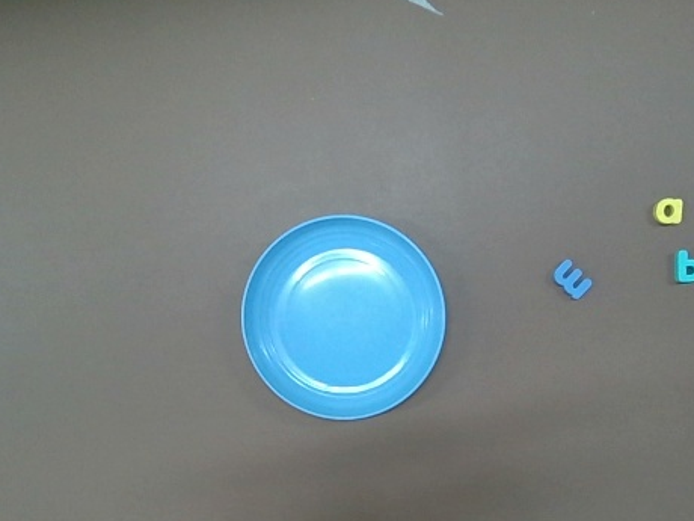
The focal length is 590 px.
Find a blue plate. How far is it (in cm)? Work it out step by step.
Location: (343, 319)
Endpoints: (343, 215), (343, 420)
Size in pixels = 420 - 215 = 205 px
Real size ~ 20.0 cm
Depth = focal length * real size / size in pixels = 590 * 20.0 / 205 = 57.6 cm
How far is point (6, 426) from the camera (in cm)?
61.0
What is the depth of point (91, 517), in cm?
61.6
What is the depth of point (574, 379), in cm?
58.9
